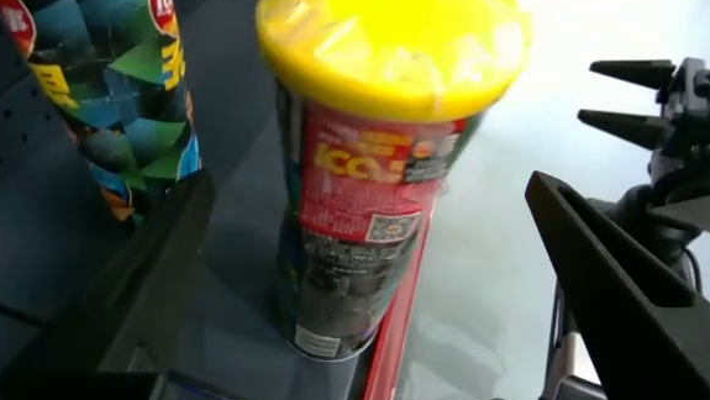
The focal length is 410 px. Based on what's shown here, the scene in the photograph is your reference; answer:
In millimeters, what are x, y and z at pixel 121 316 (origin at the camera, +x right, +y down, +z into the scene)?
(-42, 21, 72)

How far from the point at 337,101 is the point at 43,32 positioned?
0.511 feet

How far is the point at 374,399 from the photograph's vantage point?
0.240m

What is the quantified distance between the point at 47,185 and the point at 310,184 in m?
0.279

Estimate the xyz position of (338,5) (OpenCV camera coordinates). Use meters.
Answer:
(-0.004, -0.046, 0.097)

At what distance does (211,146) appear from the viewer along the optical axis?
0.342 metres

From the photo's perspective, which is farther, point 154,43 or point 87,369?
point 154,43

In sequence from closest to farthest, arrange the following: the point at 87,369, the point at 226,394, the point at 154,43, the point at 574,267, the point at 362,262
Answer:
the point at 87,369 < the point at 574,267 < the point at 362,262 < the point at 154,43 < the point at 226,394

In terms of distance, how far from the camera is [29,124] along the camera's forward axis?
12.01 inches

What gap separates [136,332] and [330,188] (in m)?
0.060

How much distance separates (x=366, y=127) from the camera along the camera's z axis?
0.310 ft

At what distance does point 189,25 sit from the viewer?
451 mm

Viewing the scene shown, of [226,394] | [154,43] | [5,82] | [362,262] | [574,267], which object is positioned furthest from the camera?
[5,82]

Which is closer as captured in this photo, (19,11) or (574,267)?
(574,267)

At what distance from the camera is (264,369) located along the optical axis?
0.240m

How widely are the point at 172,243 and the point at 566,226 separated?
97mm

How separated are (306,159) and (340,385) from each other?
0.574ft

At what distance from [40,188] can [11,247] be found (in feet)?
0.165

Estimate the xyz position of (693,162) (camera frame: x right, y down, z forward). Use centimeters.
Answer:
(30.8, -3.4, 38.4)

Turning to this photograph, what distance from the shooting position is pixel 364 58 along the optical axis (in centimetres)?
9.0

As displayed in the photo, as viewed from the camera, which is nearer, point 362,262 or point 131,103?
point 362,262

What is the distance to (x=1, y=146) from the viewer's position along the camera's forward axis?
0.945 ft

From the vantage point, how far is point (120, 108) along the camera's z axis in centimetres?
19.7
